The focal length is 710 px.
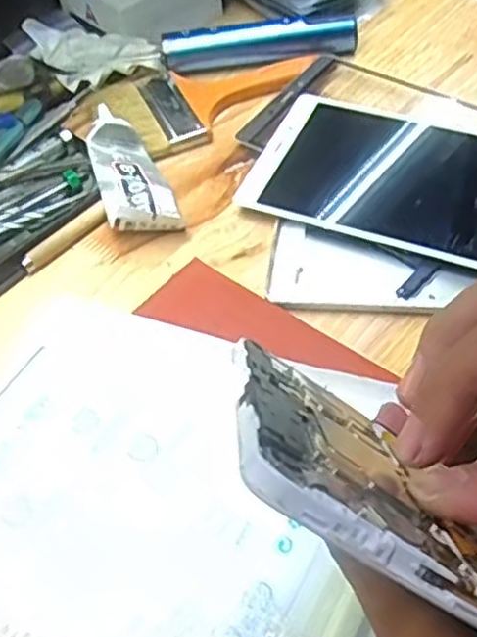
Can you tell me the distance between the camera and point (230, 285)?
425 mm

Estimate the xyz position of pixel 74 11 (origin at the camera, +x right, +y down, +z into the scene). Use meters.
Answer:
(-0.136, -0.256, 0.613)

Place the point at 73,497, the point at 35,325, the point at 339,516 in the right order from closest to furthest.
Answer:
the point at 339,516 < the point at 73,497 < the point at 35,325

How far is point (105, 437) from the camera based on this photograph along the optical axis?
358 millimetres

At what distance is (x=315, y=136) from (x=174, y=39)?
151 millimetres

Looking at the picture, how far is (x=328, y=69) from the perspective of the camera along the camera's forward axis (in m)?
0.556

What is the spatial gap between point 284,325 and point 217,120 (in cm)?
20.8

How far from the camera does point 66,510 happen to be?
1.095ft

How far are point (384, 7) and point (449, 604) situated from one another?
23.06 inches

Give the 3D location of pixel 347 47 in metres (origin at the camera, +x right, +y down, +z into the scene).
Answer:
(0.087, -0.215, 0.572)

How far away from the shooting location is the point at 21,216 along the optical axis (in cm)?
46.8

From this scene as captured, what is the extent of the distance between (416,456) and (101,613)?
0.181 metres

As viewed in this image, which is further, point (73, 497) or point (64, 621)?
point (73, 497)

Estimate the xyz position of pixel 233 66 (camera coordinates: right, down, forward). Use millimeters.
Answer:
(-3, -199, 571)

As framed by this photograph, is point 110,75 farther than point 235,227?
Yes

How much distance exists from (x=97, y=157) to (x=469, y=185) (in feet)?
0.805

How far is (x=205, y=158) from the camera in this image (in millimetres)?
521

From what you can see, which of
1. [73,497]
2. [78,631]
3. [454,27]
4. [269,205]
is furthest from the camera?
[454,27]

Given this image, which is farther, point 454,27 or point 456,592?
point 454,27

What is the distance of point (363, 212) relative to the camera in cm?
44.7

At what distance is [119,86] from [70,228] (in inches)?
5.93

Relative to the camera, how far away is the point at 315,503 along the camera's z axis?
126mm

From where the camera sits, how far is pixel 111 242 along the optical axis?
46.7 centimetres
